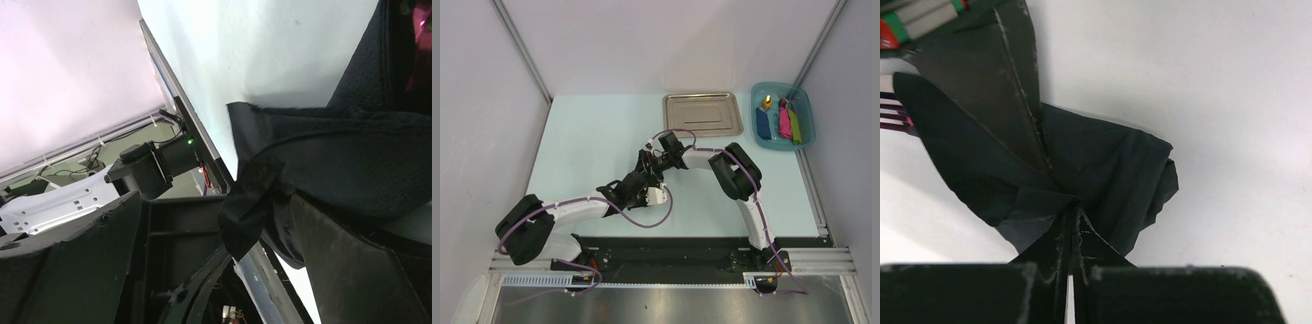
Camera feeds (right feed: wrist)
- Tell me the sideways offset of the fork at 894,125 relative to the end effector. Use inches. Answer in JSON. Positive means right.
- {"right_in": -4.9}
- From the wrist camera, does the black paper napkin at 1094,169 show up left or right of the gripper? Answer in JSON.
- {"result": "right"}
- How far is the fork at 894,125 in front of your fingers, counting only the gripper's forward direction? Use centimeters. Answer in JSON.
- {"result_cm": 7.7}
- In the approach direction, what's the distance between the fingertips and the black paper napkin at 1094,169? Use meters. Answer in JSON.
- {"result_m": 0.013}
